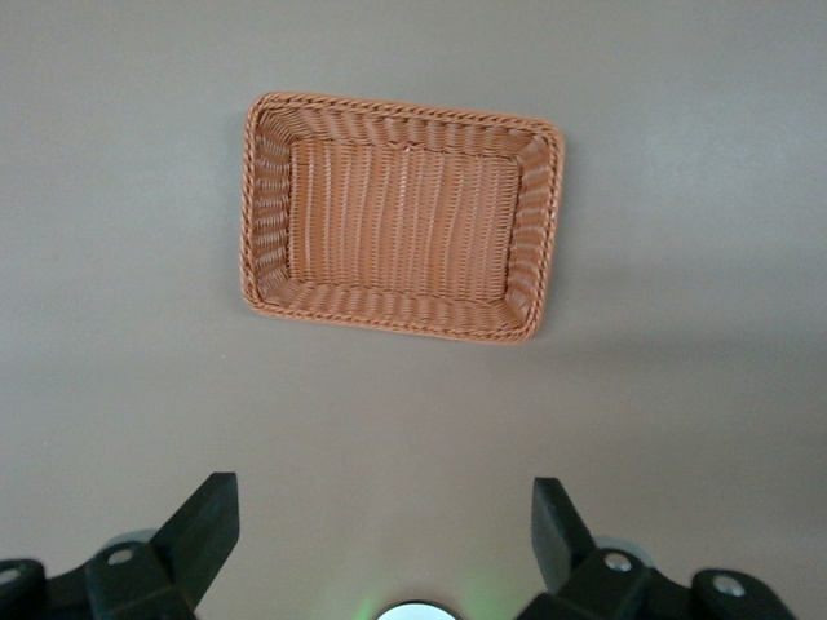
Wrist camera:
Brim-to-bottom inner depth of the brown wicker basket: 5.7 cm
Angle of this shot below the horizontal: 79°
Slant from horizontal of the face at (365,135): 62°
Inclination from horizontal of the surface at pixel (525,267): 66°
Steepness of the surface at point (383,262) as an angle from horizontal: 1°
